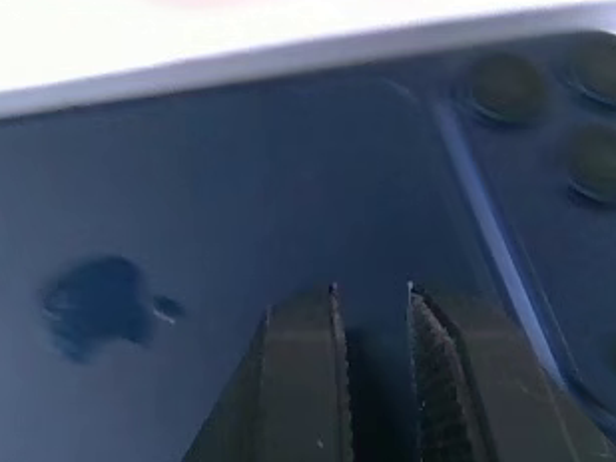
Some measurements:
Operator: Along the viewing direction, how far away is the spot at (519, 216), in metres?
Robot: 0.118
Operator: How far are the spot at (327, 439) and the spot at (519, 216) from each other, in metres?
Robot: 0.064
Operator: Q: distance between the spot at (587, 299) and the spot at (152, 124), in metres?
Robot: 0.069
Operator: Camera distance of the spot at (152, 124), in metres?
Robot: 0.123
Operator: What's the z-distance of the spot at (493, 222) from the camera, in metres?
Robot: 0.117
